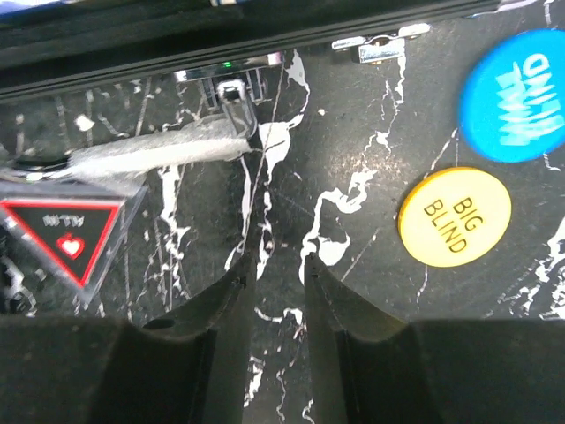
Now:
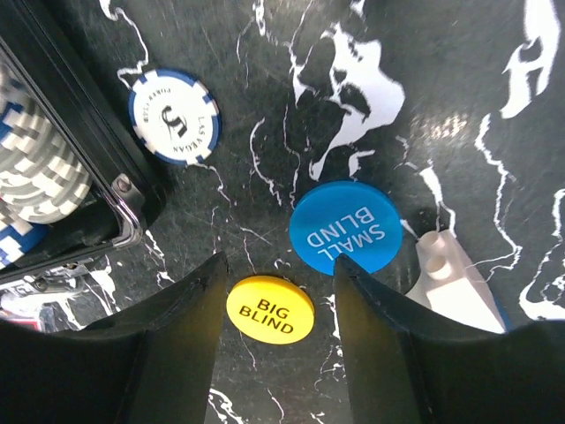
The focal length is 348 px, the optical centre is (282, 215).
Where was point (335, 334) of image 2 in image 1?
[550, 242]
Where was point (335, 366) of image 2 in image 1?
[523, 290]
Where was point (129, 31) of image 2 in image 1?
out of view
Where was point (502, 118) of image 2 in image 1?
out of view
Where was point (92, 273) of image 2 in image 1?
[262, 126]
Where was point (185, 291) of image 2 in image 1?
on the gripper
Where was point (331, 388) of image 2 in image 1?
hidden
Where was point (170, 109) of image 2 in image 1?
out of view
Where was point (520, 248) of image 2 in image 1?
out of view
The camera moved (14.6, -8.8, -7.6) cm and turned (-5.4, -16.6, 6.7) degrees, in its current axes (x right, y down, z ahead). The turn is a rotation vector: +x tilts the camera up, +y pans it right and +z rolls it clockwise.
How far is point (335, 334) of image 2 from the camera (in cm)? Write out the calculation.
Match in image 1: (550, 242)
Lens distortion: small
With the camera's turn undone = (550, 242) rotated by (5.4, 16.6, -6.7) degrees = (765, 163)
Disparity in x = 765 - 335 = 430 px
Pixels from centre = 765 - 282 = 483 px
Depth = (focal length × move right - pixels from centre × move ahead) / disparity = (348 × 14.6 - 483 × (-7.6)) / 430 = (5080.8 - (-3670.8)) / 430 = 8751.6 / 430 = 20.4 cm
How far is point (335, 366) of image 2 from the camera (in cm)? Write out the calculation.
Match in image 1: (523, 290)
Lens distortion: small
With the camera's turn undone = (523, 290) rotated by (5.4, 16.6, -6.7) degrees = (719, 230)
Disparity in x = 719 - 335 = 384 px
Pixels from centre = 719 - 282 = 437 px
Depth = (focal length × move right - pixels from centre × move ahead) / disparity = (348 × 14.6 - 437 × (-7.6)) / 384 = (5080.8 - (-3321.2)) / 384 = 8402 / 384 = 21.9 cm
